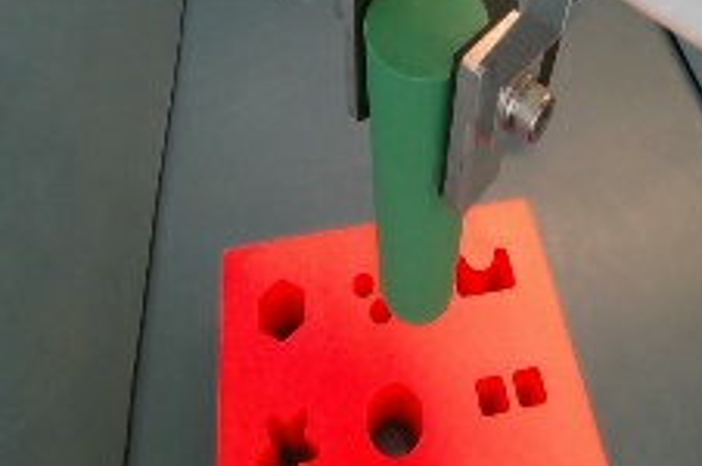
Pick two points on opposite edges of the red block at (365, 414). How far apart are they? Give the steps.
True size ≈ 22.9 cm
Opposite edges: (222, 414), (591, 414)
Size in pixels = 591 - 222 = 369 px
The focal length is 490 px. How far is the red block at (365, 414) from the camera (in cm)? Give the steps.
Depth = focal length · true size / size in pixels = 490 · 22.9 / 369 = 30.4 cm
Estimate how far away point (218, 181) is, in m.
0.44
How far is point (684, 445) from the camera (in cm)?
34.3
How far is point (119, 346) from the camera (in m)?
0.35
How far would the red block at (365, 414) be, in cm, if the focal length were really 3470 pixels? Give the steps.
Depth = focal length · true size / size in pixels = 3470 · 22.9 / 369 = 215.3 cm
